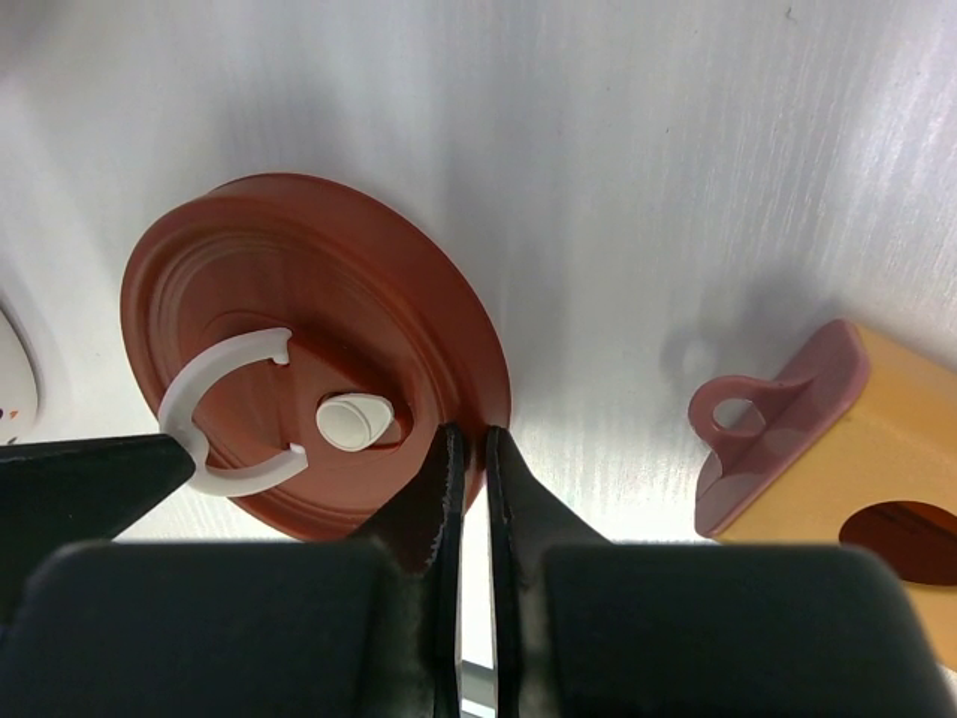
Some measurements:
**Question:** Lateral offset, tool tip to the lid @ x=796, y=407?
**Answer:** 6 centimetres to the right

